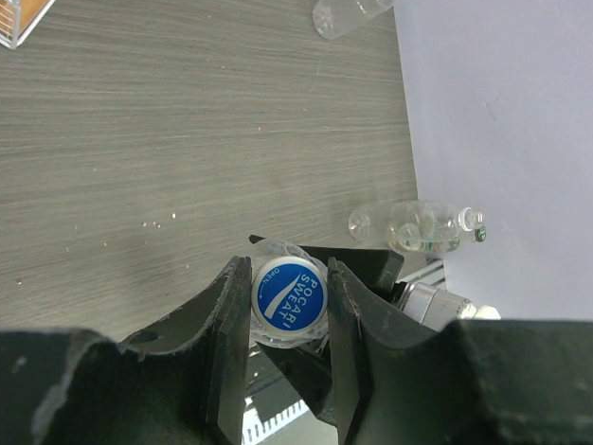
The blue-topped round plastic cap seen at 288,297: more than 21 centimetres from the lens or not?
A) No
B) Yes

A)

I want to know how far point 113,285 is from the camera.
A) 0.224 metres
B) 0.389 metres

B)

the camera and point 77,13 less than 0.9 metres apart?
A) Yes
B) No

A)

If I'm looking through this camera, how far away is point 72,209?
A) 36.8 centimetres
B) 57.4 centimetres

A)

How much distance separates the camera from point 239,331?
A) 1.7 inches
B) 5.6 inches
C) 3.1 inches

C)

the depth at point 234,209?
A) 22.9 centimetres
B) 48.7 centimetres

B)

